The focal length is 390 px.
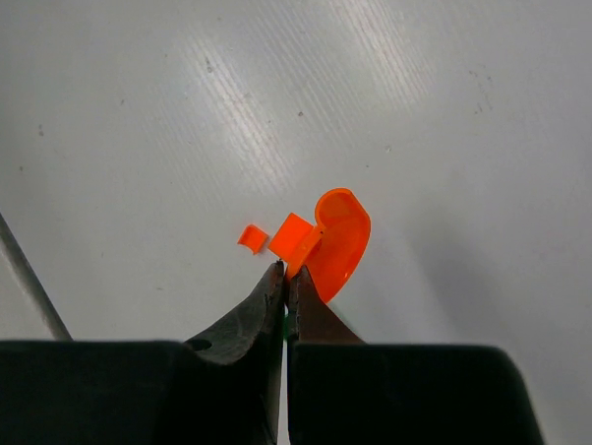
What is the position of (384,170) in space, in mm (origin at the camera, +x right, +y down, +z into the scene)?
(59, -34, 254)

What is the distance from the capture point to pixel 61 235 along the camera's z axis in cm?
33.5

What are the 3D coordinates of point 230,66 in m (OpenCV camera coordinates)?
(-0.046, -0.109, 0.271)

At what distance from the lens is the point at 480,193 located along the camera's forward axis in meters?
0.241

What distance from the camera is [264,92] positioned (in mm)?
267

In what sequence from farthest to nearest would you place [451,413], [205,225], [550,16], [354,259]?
[205,225] > [550,16] > [354,259] > [451,413]

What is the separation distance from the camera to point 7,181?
13.43 inches

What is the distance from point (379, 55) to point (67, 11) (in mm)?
242

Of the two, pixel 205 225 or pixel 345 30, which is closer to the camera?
pixel 345 30

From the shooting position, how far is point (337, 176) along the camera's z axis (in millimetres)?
263

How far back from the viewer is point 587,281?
23.2 centimetres

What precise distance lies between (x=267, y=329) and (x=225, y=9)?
0.824 ft

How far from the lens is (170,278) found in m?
0.311

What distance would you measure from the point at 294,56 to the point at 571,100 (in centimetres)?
17.1

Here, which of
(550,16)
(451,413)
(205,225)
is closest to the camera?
(451,413)

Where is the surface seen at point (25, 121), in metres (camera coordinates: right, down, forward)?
(-0.228, -0.085, 0.326)

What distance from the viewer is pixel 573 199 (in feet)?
0.745

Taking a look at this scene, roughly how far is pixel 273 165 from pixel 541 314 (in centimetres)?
20.1

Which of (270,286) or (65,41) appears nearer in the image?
(270,286)

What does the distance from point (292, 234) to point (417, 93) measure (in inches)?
6.18

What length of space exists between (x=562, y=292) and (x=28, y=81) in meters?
0.427

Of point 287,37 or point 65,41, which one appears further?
point 65,41

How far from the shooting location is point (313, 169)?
267mm
